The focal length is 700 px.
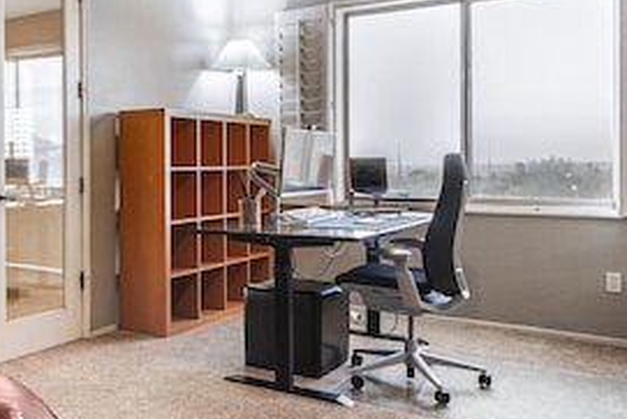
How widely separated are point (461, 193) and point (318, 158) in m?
1.19

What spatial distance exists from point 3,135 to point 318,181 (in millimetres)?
1937

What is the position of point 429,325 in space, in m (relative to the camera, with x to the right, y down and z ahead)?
(0.71, 0.76, 4.97)

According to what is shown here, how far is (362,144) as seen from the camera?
5.44m

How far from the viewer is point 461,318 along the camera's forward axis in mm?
5098

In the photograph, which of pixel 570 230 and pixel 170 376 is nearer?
pixel 170 376

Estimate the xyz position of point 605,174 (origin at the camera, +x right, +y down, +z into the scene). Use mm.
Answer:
(1736, -232, 4851)

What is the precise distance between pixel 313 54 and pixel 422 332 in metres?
2.18

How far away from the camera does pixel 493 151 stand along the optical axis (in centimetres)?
509

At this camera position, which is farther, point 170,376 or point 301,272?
point 301,272

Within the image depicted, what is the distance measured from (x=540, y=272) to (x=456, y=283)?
1.58 metres

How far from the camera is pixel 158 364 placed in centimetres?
369

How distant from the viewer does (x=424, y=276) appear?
11.8ft

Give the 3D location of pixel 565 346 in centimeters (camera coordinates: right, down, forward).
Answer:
(141, 79, 460)

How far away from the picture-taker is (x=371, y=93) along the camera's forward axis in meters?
5.40

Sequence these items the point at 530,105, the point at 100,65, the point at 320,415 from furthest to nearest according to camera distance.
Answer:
the point at 530,105 → the point at 100,65 → the point at 320,415

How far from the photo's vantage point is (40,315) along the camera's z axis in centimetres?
385

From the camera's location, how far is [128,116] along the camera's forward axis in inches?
170

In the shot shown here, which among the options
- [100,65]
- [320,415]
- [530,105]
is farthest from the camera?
[530,105]

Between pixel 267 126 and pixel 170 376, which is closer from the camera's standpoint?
pixel 170 376

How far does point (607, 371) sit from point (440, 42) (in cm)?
237

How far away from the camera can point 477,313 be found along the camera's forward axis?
504 centimetres

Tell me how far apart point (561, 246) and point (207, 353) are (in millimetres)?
2341
